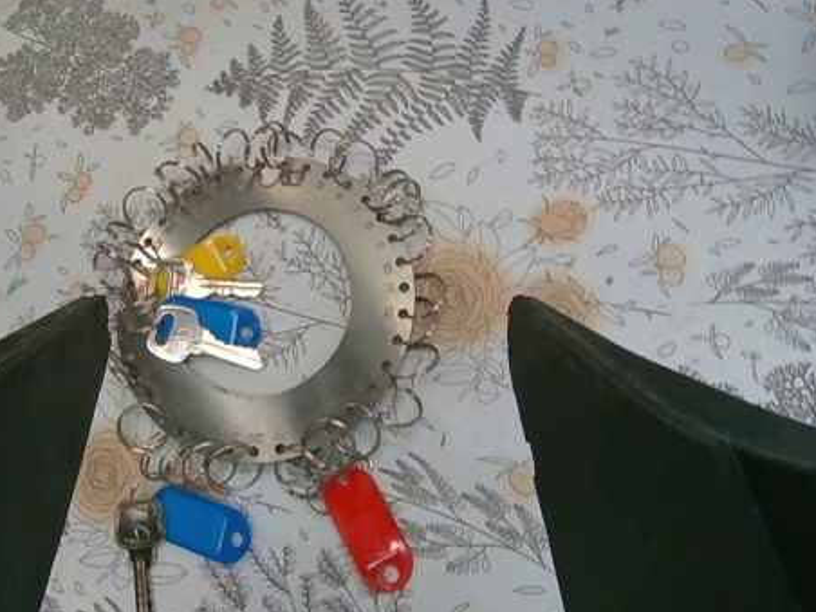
[request] Does the blue key at (204, 526) have a width larger than 5 centimetres?
A) No
B) Yes
[reply] A
[request] How much length does the blue key at (204, 526) have?
A) 3.9 centimetres
B) 6.7 centimetres
[reply] A
[request] What width must the gripper clear to close on the red key at (356, 504)?
A) 1.1 centimetres
B) 8.5 centimetres
C) 4.3 centimetres
D) 2.2 centimetres
[reply] D
[request] Could you estimate how far the red key at (356, 504) is from the camera?
A) 13.0 centimetres
B) 28.0 centimetres
[reply] B
[request] Measure how far the blue key at (204, 526) and the red key at (356, 504) are from each other.
A) 3.2 centimetres
B) 6.4 centimetres
[reply] B
